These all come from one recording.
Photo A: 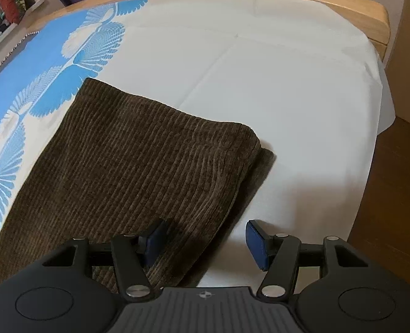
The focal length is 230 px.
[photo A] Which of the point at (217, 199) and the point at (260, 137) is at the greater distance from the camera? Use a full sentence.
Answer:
When the point at (217, 199) and the point at (260, 137) are compared by camera distance, the farther is the point at (260, 137).
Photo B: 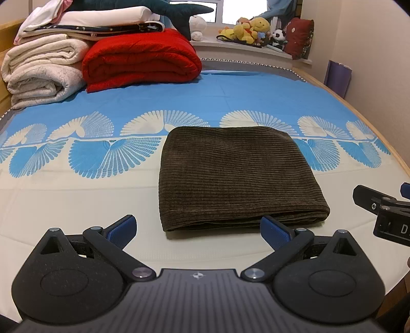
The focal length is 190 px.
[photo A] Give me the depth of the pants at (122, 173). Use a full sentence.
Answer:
The z-distance from the camera to the pants at (122, 173) is 20.0 centimetres.
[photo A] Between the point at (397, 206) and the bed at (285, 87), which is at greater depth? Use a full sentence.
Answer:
Given the point at (397, 206) and the bed at (285, 87), the farther one from the lens is the point at (397, 206).
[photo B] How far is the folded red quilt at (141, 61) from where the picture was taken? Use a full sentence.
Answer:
The camera sees the folded red quilt at (141, 61) at a depth of 72.7 centimetres.
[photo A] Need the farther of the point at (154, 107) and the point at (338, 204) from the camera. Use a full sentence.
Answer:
Between the point at (154, 107) and the point at (338, 204), the more distant from the lens is the point at (154, 107).
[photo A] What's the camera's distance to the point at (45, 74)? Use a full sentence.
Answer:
Measured from the camera, the point at (45, 74) is 41.8 centimetres away.
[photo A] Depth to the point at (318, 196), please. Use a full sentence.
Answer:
Measured from the camera, the point at (318, 196) is 16.0 centimetres away.
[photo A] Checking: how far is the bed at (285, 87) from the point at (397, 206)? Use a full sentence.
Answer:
The vector from the bed at (285, 87) to the point at (397, 206) has a length of 77.2 centimetres.
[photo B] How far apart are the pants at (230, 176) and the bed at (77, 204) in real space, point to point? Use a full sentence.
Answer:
From the pants at (230, 176) to the bed at (77, 204) it is 33.6 centimetres.
